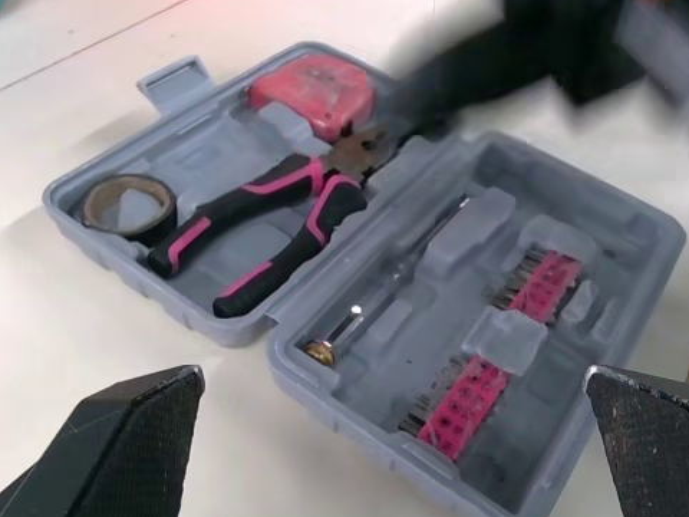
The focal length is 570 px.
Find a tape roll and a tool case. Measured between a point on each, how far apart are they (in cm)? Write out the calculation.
Tape roll: pixel (131, 206), depth ≈ 26.3 cm
Tool case: pixel (210, 141), depth ≈ 29.8 cm
Offset across the image ≈ 5.1 cm
Depth offset = 29.8 − 26.3 = 3.5 cm
Straight-line distance = √(offset across the image² + depth offset²) = √(5.1² + 3.5²) = 6.2 cm
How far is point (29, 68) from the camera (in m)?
0.330
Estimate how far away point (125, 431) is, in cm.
7.1
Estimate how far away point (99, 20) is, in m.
0.367
